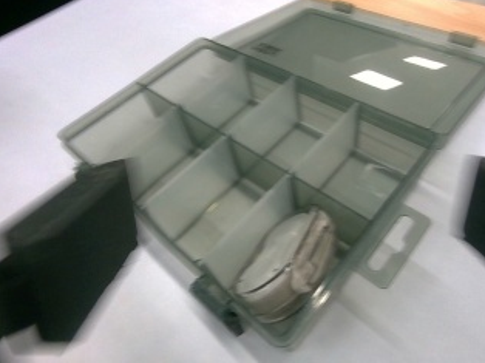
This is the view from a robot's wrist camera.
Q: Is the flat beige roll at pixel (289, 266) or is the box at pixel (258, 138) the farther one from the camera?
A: The box
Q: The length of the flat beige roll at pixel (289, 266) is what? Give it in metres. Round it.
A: 0.06 m
